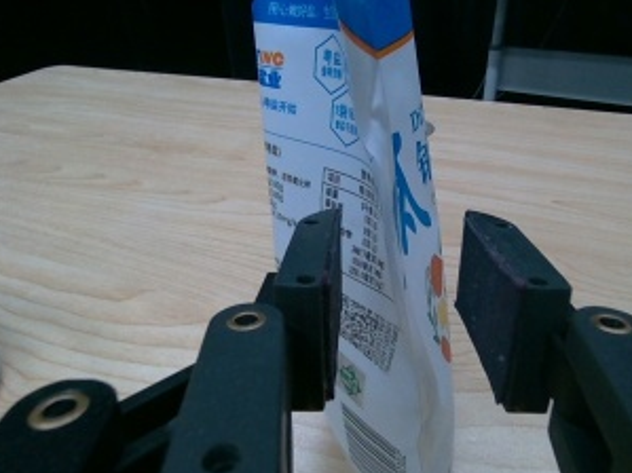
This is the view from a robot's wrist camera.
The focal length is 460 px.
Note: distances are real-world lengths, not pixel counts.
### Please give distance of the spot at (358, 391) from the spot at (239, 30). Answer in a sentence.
The actual distance between the spot at (358, 391) and the spot at (239, 30) is close to 147.9 centimeters.

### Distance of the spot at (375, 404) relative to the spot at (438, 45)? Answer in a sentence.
The spot at (438, 45) and the spot at (375, 404) are 161.8 centimeters apart.

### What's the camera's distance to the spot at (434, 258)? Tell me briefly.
The spot at (434, 258) sits 9.4 centimeters from the camera.

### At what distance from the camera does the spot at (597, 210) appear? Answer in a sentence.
The camera sees the spot at (597, 210) at a depth of 27.6 centimeters.

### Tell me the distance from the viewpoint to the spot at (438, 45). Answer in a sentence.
The image puts the spot at (438, 45) at a depth of 152.8 centimeters.

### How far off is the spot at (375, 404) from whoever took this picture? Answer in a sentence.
The z-distance from the camera to the spot at (375, 404) is 12.8 centimeters.

